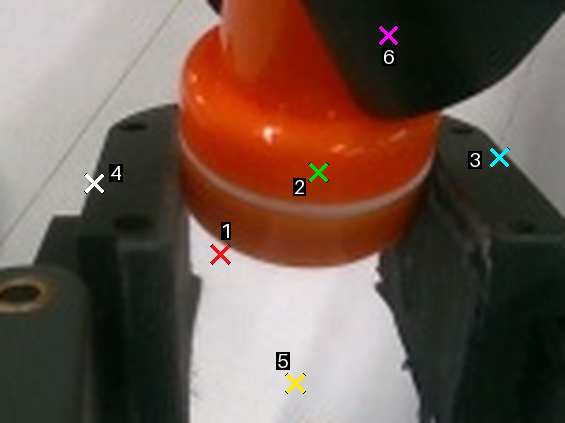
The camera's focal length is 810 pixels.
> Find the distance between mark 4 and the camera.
8.6 cm.
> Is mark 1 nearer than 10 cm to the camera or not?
No.
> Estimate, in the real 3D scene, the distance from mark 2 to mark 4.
2.4 cm.
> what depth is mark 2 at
8.4 cm.
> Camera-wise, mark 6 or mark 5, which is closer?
Mark 6.
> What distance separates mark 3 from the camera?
9.5 cm.
